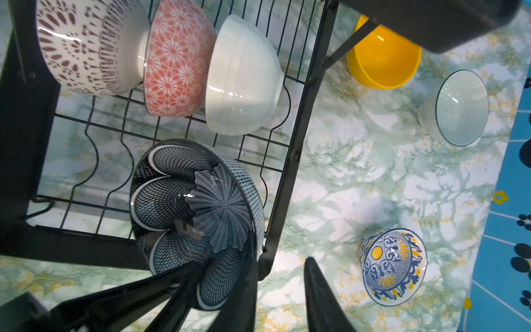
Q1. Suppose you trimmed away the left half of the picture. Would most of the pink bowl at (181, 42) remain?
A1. No

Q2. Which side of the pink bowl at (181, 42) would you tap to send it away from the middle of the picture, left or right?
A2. Right

